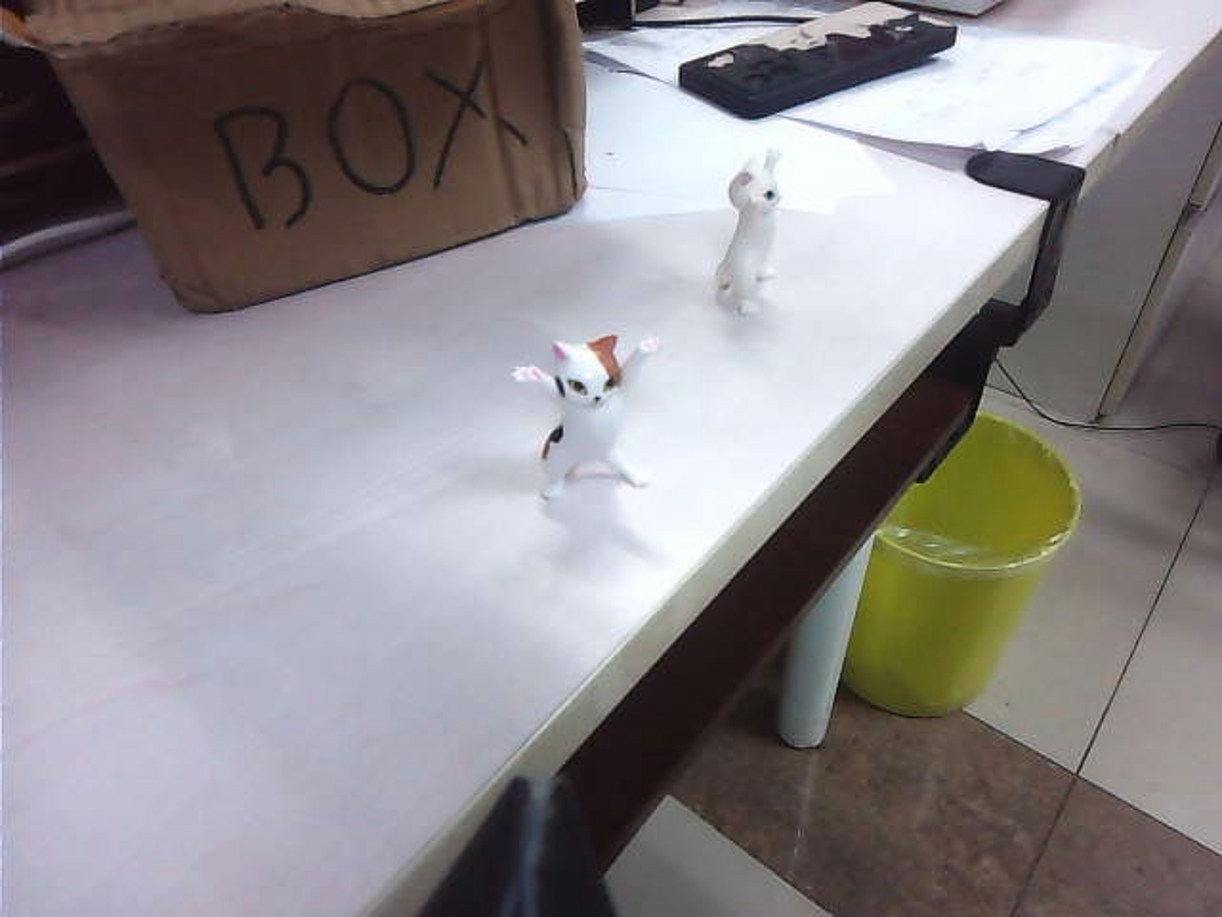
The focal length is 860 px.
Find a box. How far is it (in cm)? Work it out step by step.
Position in the image: (298, 144)
Edge pixels: (102, 155), (583, 155)
Span in pixels = 583 - 102 = 481 px
True span ≈ 19.6 cm
Depth = focal length × true span / span in pixels = 860 × 19.6 / 481 = 35.0 cm
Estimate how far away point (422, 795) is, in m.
0.204
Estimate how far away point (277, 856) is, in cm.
19.4
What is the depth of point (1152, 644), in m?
1.149
